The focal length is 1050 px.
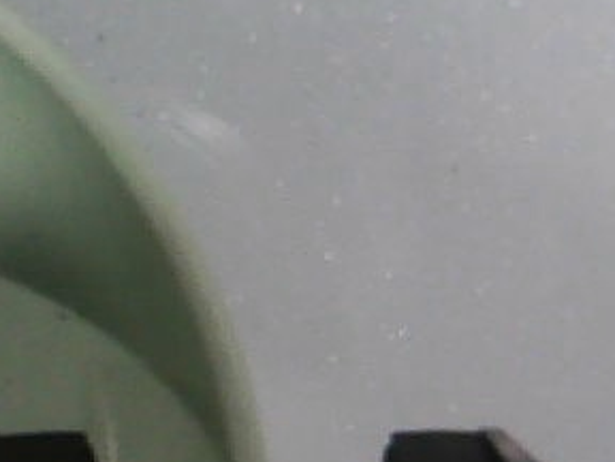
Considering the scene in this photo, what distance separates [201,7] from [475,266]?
0.055m

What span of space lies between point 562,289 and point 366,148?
0.034m

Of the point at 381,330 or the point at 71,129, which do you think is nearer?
the point at 71,129

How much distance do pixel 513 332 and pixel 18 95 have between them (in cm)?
7.5

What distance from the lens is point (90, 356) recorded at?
0.488 feet

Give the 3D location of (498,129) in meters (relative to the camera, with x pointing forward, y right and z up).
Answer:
(0.152, 0.027, 0.014)

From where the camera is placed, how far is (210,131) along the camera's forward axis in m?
0.156

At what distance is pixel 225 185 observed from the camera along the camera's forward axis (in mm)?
155

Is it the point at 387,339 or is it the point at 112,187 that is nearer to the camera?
the point at 112,187

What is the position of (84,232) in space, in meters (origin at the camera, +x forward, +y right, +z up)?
(0.138, -0.030, 0.000)

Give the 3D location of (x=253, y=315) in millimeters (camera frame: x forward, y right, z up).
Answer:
(154, -8, -12)

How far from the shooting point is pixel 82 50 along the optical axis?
157 millimetres

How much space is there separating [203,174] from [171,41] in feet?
0.067

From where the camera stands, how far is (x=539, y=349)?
151 millimetres

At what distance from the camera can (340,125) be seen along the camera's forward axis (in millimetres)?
154

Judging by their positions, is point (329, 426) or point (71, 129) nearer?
point (71, 129)

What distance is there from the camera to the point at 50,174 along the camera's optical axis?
13.5 cm

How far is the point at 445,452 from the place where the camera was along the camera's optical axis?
0.104 meters

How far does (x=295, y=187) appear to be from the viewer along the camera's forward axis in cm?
15.4
